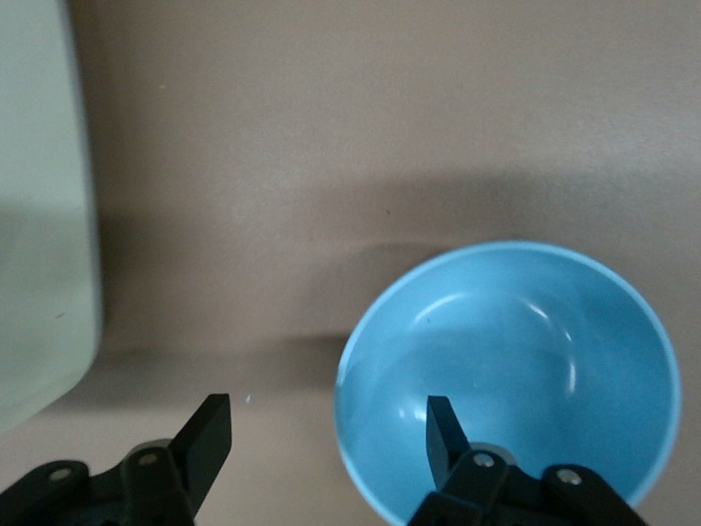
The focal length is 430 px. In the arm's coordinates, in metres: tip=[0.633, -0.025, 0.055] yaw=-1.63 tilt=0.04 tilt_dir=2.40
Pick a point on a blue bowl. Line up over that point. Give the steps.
Blue bowl: pixel (515, 373)
Going straight down, the gripper lands at: (329, 415)
Error right in the image ≈ 0.088 m
Error up in the image ≈ 0.004 m
Image right, in the arm's axes = (cos(yaw), sin(yaw)) = (cos(-1.63), sin(-1.63)) = (-0.059, -0.998)
Image up, in the arm's axes = (-sin(yaw), cos(yaw)) = (0.998, -0.059)
Move = error right × image right + error up × image up = 0.088 × (-0.059, -0.998) + 0.004 × (0.998, -0.059) = (-0.001, -0.088) m
Goal = tip + move = (0.633, -0.025) + (-0.001, -0.088) = (0.632, -0.113) m
Distance to move = √((-0.001)² + (-0.088)²) = 0.088 m
Lined up to begin with (within 0.02 m)? 0.088 ≥ 0.02, so no
